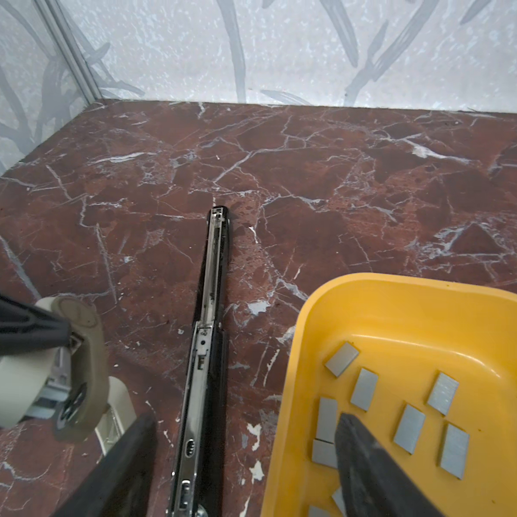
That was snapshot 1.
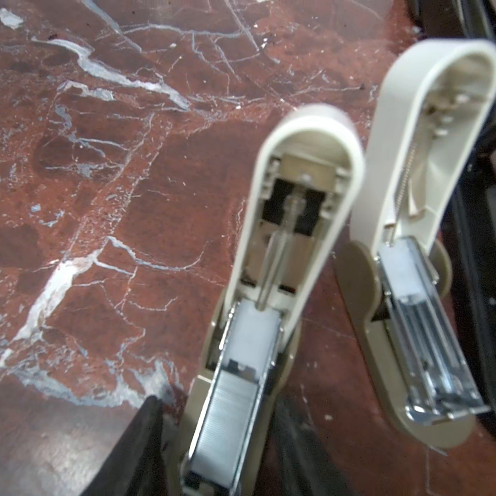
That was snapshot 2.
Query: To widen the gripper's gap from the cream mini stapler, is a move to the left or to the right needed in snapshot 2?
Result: Left
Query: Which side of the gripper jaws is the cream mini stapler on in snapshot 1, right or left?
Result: Left
